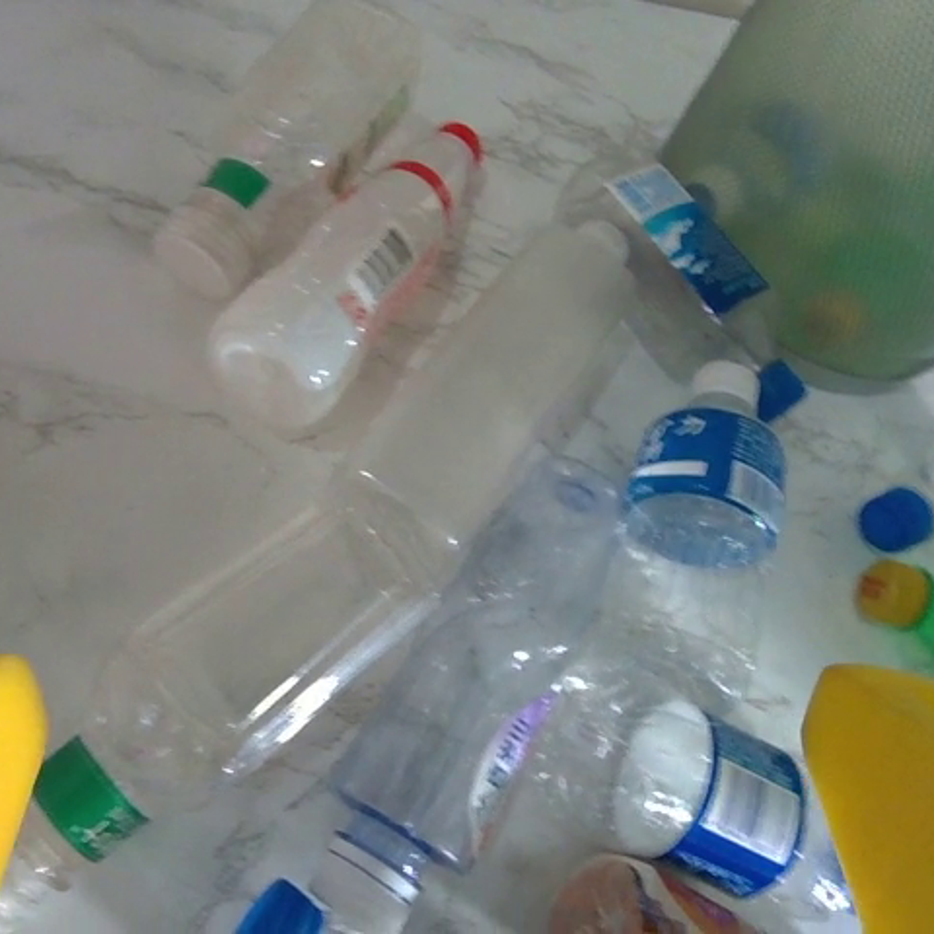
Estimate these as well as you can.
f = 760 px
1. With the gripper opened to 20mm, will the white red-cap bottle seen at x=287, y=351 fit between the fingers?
no
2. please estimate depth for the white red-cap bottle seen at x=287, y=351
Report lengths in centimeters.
28.1cm
